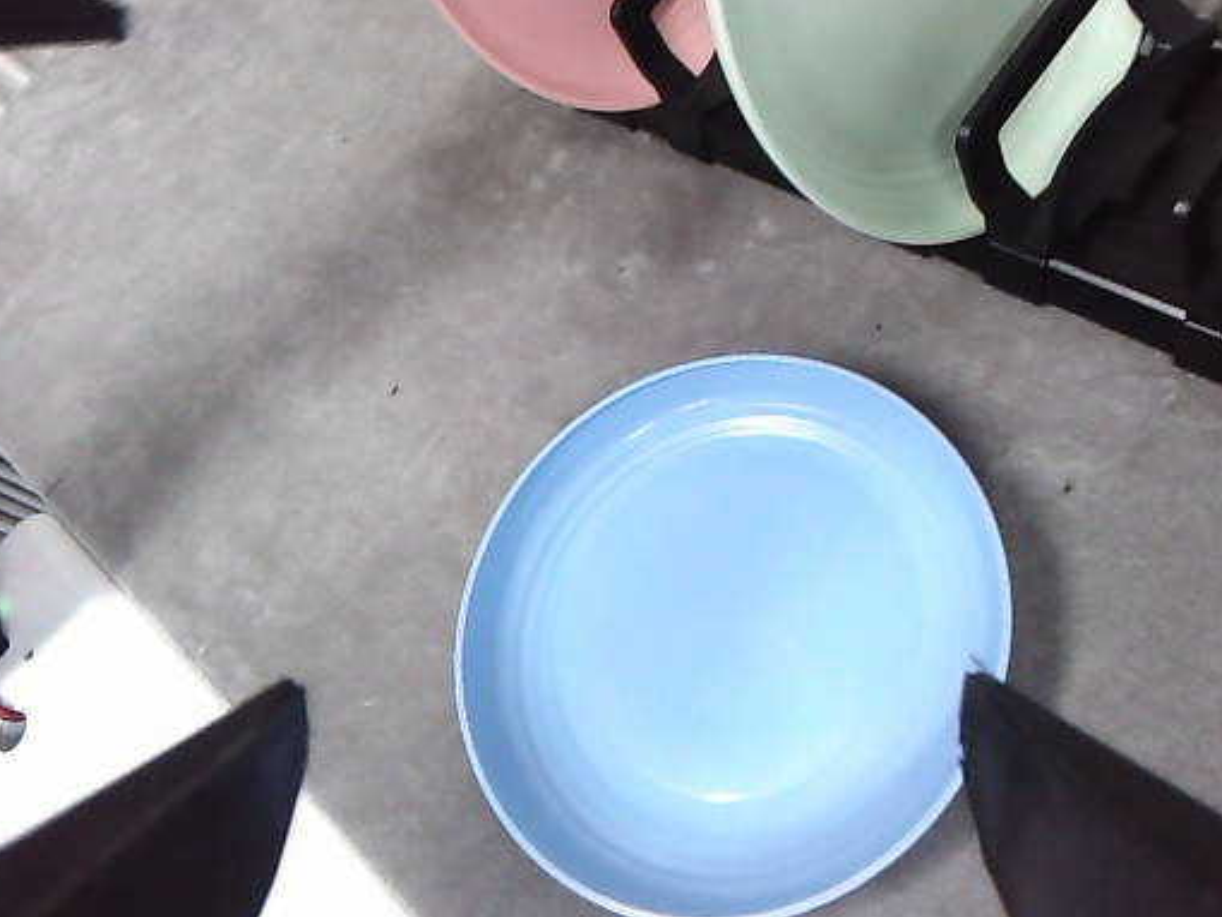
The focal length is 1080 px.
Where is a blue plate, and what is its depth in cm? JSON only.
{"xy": [740, 586], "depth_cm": 38.9}
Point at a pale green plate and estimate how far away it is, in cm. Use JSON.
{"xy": [867, 1], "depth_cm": 36.5}
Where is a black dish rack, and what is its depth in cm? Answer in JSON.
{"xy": [1203, 222], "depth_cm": 32.0}
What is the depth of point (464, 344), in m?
0.505
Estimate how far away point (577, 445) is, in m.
0.420
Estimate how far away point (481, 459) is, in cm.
47.2
